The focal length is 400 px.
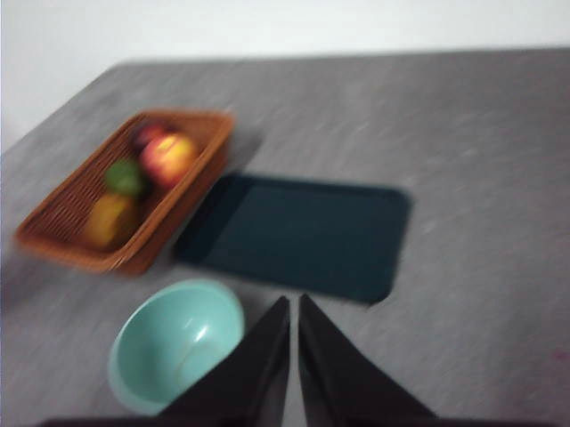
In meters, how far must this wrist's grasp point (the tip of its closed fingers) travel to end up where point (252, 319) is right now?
0.307

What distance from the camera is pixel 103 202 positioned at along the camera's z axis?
50.2cm

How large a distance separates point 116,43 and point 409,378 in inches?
37.23

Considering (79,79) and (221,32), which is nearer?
(221,32)

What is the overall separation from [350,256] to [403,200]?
98 mm

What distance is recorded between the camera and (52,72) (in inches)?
42.77

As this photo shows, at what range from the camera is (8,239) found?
0.593 m

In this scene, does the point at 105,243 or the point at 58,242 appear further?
the point at 58,242

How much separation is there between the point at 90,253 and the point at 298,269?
28.1 cm

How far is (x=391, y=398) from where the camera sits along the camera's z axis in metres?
0.070

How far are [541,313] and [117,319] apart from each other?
0.428 meters

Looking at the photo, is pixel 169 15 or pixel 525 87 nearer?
pixel 525 87

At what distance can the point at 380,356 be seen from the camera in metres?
0.360

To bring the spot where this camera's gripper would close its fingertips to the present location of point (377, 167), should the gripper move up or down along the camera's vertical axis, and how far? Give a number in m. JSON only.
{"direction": "up", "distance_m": 0.088}

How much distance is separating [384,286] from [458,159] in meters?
0.207

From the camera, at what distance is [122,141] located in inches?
23.44

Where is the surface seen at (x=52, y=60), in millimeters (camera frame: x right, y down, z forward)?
(-622, -398, 1048)

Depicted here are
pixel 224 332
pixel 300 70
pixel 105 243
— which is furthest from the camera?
pixel 300 70

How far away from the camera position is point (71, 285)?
0.503 m

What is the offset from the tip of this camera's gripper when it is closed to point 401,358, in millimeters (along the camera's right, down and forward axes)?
(95, 99, 231)

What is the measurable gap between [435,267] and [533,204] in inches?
5.19

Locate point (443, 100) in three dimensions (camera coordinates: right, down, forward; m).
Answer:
(0.221, -0.164, 0.588)

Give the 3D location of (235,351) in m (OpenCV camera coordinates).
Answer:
(-0.012, 0.031, 0.088)

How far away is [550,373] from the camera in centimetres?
32.0

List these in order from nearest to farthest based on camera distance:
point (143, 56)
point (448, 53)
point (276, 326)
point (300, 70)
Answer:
point (276, 326) < point (448, 53) < point (300, 70) < point (143, 56)

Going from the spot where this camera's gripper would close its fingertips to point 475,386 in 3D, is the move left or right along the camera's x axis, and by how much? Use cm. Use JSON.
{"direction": "right", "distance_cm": 14.7}

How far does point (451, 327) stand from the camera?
363mm
